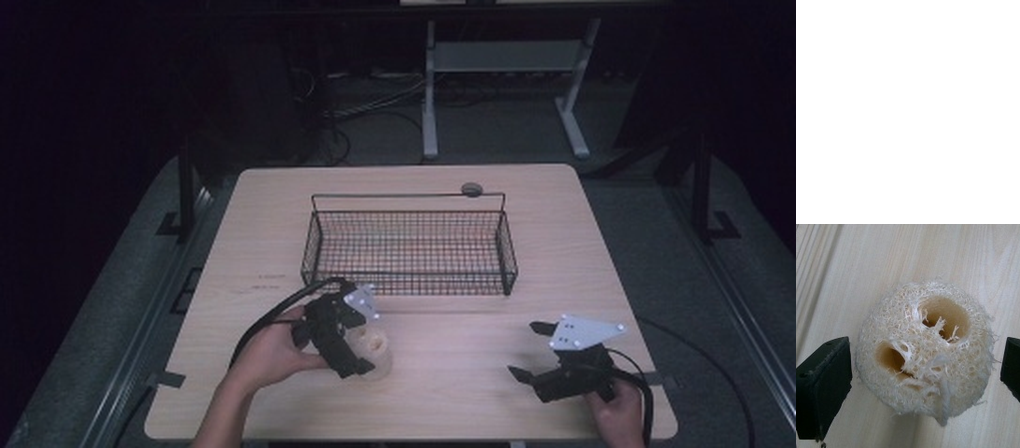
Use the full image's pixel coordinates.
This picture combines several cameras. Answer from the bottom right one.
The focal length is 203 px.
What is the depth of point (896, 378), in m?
0.081
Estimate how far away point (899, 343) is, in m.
0.087
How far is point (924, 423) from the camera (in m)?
0.158
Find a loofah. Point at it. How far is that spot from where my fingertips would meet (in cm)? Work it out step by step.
Where the fingertips would meet: at (926, 349), depth ≈ 11.4 cm
Loofah: at (926, 364), depth ≈ 8.3 cm
Forward = object depth - fingertip depth = 8.3 - 11.4 = -3.1 cm
Right of the fingertips ≈ -0.3 cm
Down from the fingertips ≈ 0.4 cm
Distance = sqrt(forward^2 + right^2 + down^2) = sqrt((-3.1)^2 + (-0.3)^2 + 0.4^2) = 3.1 cm
